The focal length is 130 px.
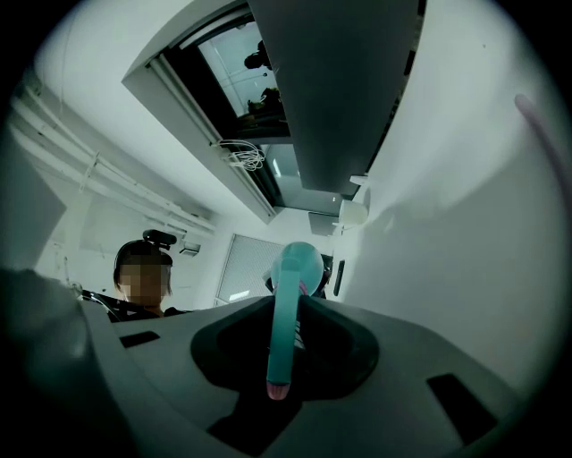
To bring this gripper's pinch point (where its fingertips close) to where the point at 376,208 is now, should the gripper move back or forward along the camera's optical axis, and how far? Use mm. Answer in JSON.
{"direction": "forward", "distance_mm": 211}

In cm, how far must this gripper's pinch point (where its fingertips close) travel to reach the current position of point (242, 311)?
4.3

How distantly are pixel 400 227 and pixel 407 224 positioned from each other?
0.02 metres

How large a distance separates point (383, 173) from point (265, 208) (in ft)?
5.71

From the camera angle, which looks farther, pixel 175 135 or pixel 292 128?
pixel 175 135

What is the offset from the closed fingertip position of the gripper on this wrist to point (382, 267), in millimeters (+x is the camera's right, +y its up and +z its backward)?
(198, -18, -130)

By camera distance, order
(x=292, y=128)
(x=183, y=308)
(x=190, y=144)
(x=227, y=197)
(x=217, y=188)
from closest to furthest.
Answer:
(x=292, y=128) < (x=190, y=144) < (x=217, y=188) < (x=227, y=197) < (x=183, y=308)

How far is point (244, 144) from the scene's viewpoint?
83.3cm

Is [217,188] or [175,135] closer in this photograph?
[175,135]

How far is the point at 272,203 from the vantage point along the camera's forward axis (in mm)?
2107

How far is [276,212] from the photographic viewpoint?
2168 millimetres

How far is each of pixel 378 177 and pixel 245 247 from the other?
2057 mm

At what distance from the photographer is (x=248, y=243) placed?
6.920 feet

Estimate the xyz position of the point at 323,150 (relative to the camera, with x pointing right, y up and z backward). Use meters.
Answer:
(0.105, 0.238, -0.355)

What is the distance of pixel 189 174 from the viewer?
3.317ft

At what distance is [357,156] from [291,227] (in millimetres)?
1727

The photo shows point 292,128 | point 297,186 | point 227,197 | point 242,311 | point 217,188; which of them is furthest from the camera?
point 297,186

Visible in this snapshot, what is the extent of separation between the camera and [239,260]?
2.06 m

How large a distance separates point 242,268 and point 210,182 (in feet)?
4.57

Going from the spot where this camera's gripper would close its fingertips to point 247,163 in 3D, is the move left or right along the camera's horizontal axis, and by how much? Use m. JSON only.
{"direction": "left", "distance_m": 0.311}

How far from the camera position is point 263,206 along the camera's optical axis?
1.83 metres

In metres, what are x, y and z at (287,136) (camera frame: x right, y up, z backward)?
(-0.006, 0.608, -0.756)

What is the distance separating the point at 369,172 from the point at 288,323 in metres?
0.50

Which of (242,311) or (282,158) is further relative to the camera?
(282,158)

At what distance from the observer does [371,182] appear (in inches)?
14.83

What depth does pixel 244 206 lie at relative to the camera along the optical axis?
1.51 metres

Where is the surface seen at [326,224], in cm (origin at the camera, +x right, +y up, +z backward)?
(32.4, 6.6, -111.5)
